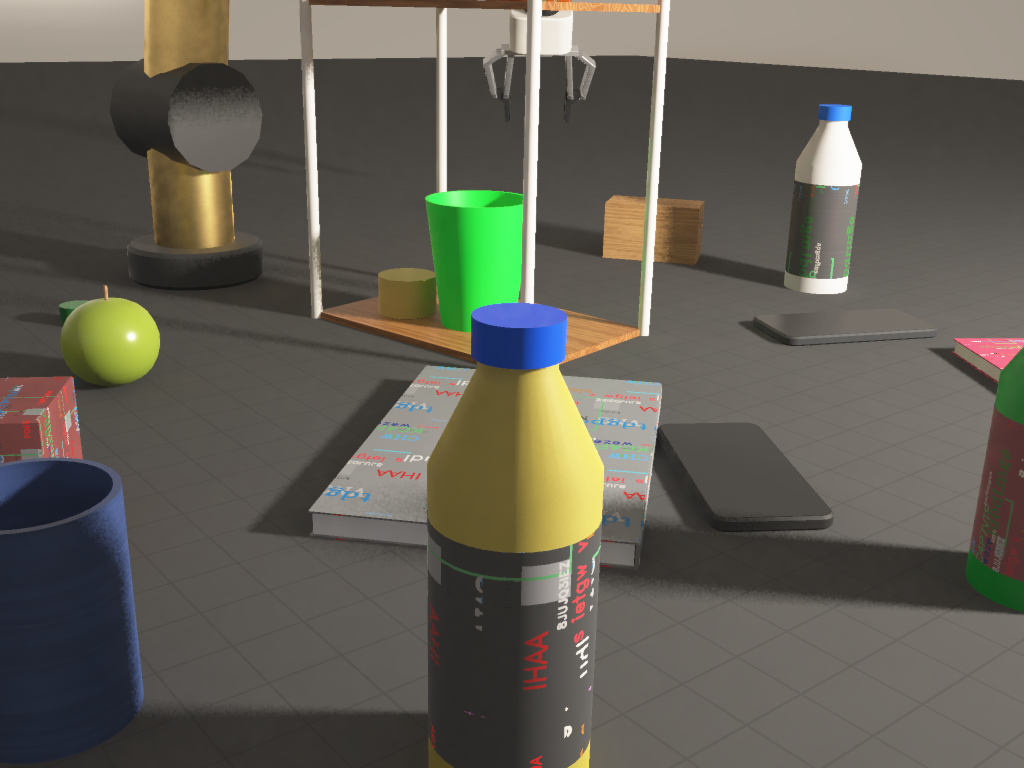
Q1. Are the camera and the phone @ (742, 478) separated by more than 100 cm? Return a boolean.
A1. False

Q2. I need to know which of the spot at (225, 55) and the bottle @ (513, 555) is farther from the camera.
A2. spot at (225, 55)

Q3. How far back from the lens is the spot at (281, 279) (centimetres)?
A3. 108.1

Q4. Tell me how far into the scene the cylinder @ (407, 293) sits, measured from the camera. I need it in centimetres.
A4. 92.4

